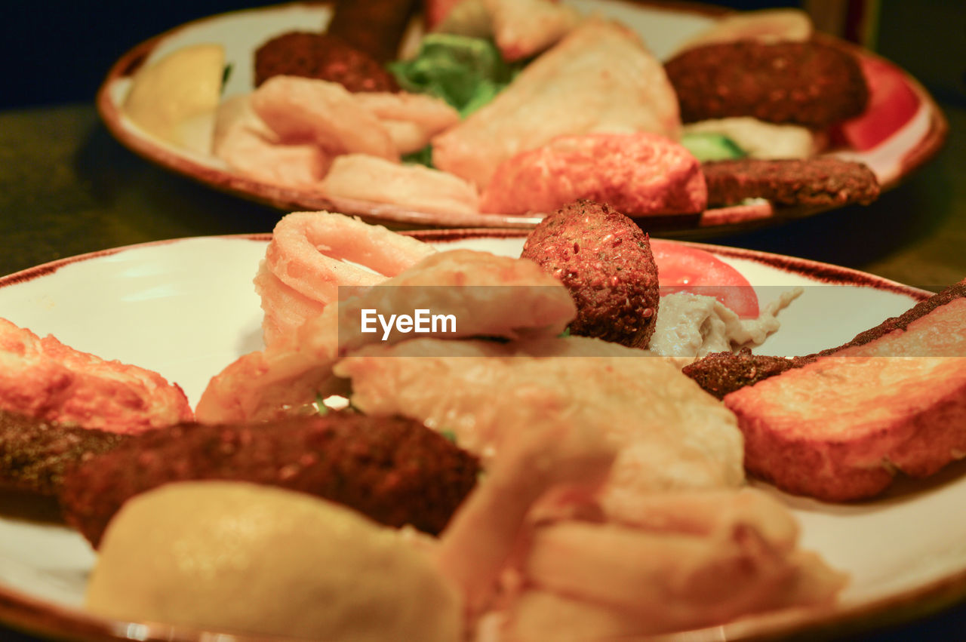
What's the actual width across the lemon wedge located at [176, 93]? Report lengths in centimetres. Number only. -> 3.4
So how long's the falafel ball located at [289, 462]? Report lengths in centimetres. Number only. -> 7.3
